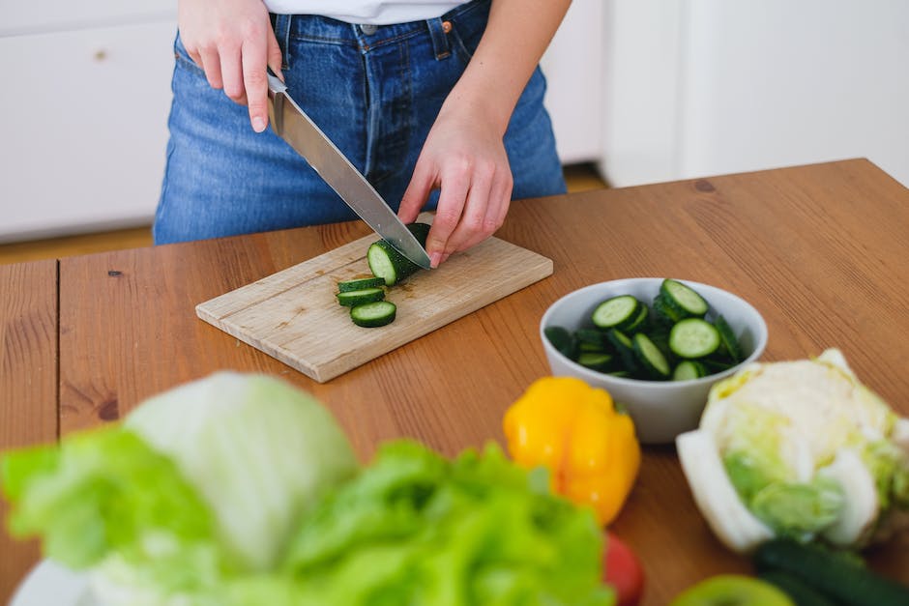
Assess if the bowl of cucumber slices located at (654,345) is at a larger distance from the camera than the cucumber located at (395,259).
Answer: No.
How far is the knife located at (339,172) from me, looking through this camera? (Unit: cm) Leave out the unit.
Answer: 123.5
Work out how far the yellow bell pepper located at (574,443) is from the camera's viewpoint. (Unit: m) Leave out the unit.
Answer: 0.956
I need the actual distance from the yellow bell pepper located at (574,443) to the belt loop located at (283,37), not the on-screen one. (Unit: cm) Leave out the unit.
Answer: 56.9
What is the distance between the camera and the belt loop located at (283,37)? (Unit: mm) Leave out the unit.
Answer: 1361
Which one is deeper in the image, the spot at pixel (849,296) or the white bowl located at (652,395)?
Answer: spot at pixel (849,296)
